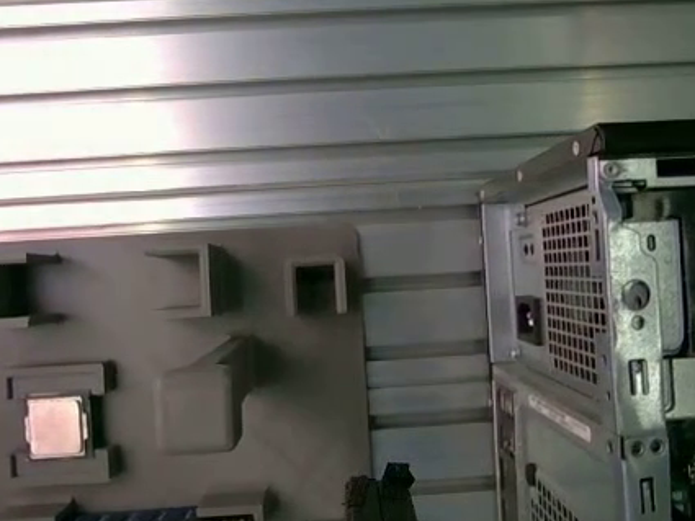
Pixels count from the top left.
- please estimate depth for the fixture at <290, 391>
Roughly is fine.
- 15 inches
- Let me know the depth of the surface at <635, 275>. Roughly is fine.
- 8 inches
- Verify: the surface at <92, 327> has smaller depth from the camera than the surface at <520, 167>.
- no
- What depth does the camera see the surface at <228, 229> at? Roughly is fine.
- 15 inches
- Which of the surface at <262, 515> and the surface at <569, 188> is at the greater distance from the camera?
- the surface at <262, 515>
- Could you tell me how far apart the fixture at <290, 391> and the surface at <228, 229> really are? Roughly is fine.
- 4 inches
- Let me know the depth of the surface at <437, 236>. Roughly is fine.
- 15 inches
